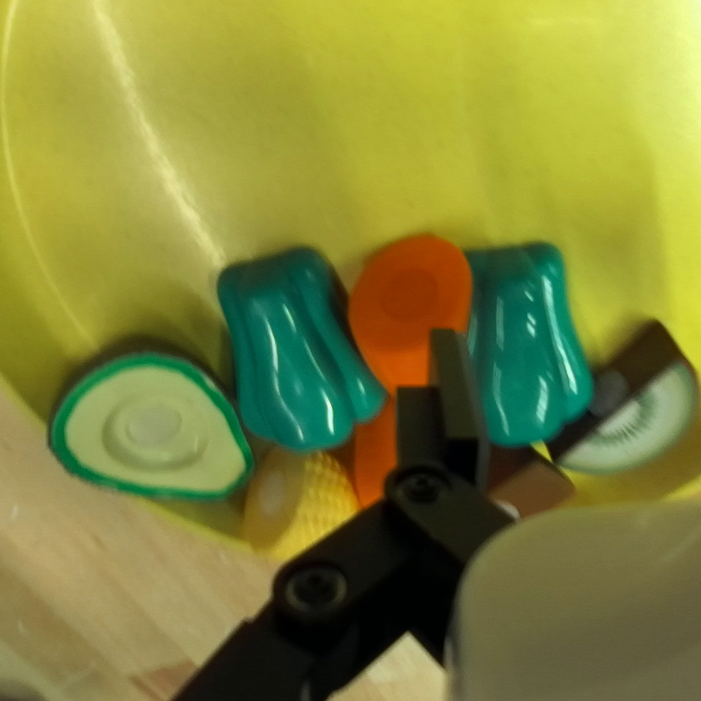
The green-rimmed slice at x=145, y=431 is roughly 5.4 cm across.
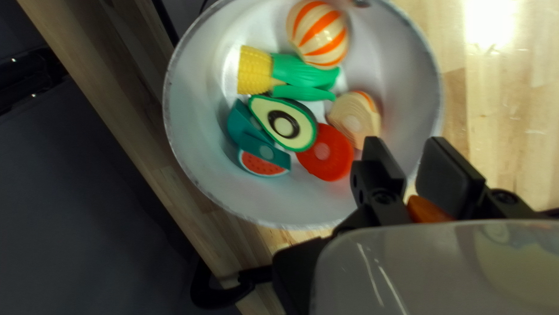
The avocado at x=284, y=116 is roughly 3.9 cm across.
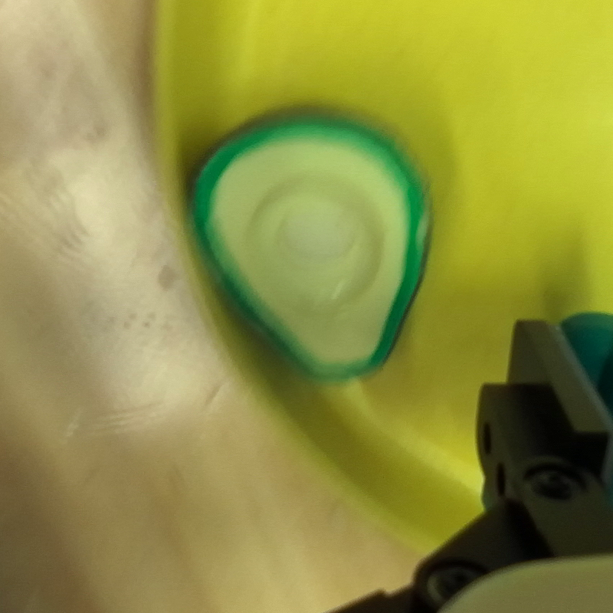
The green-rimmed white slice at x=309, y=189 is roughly 5.3 cm across.
